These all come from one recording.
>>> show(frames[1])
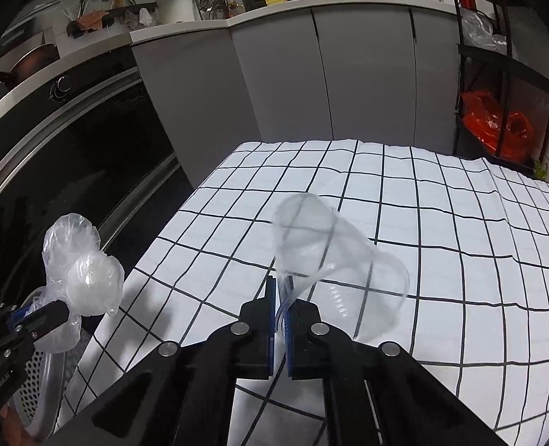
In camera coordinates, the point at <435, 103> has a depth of 60.0 centimeters.
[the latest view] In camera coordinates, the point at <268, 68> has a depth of 78.0 centimeters.
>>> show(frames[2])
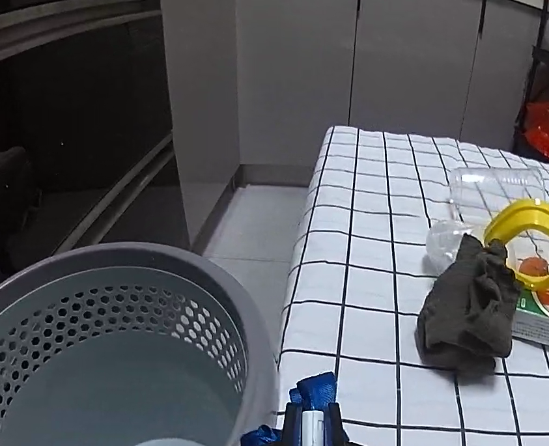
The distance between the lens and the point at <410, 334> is 25.3 centimeters.
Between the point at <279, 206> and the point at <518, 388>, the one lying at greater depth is the point at <279, 206>.
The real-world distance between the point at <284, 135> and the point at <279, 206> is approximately 23.4 centimeters.
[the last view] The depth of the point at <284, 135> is 128.1 centimeters.
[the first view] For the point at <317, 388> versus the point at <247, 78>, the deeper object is the point at <247, 78>.
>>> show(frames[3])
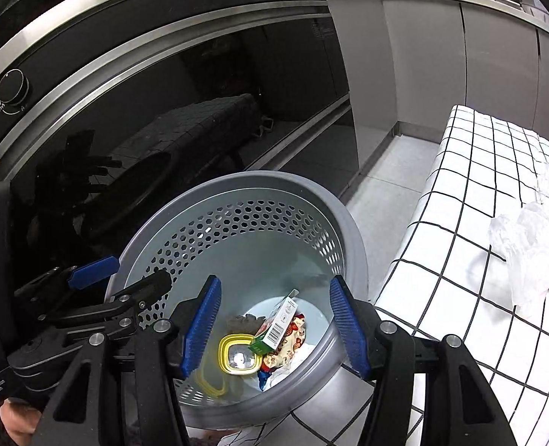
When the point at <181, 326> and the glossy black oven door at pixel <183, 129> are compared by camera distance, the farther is the glossy black oven door at pixel <183, 129>.
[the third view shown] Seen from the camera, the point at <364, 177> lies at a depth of 89.0 centimeters.
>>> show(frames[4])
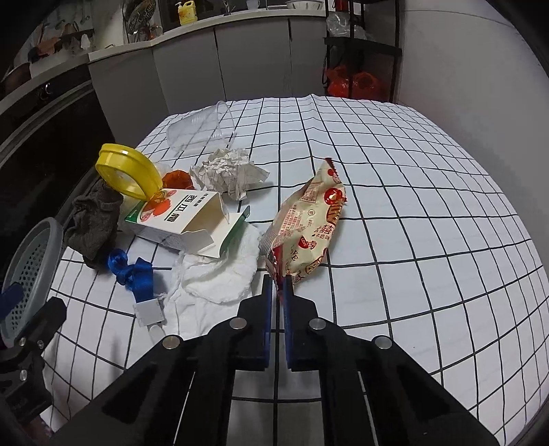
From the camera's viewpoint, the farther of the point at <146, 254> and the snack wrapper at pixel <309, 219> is the point at <146, 254>.
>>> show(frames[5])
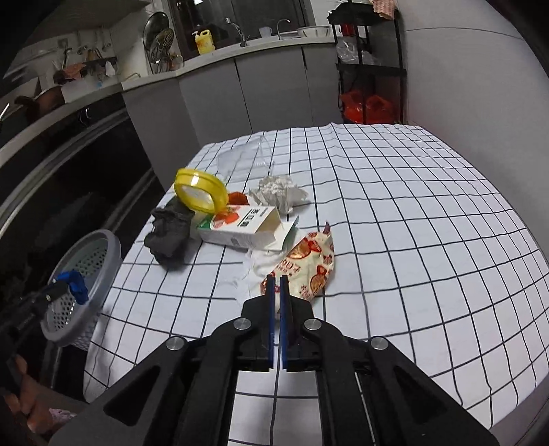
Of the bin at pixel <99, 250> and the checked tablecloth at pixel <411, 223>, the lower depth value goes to the checked tablecloth.
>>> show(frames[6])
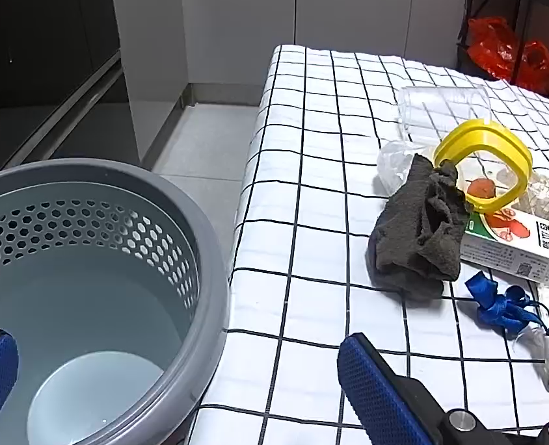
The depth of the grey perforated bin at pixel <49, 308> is 34.9 centimeters.
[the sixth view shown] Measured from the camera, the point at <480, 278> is 23.3 centimeters away.
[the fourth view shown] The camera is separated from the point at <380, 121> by 33.0 centimeters.
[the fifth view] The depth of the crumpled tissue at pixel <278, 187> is 26.7 centimeters.
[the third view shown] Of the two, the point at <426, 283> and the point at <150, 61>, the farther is the point at <150, 61>.
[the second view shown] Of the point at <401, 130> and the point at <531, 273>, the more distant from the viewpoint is the point at <401, 130>.
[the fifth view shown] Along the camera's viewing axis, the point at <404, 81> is 55.1 centimeters out.
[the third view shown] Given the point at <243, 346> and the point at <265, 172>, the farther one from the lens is the point at <243, 346>.
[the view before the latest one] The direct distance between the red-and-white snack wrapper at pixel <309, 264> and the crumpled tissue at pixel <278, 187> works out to 12.8 centimeters.
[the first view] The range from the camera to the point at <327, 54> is 65.2 centimeters.
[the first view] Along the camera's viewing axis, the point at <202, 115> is 68.2 centimeters out.
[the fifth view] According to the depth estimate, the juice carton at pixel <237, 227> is 23.2 centimeters from the camera.
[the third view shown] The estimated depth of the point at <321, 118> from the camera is 53.0 centimeters.
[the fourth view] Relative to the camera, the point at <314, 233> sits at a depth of 14.6 centimeters.
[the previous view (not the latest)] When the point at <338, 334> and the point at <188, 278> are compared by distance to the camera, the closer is the point at <338, 334>.
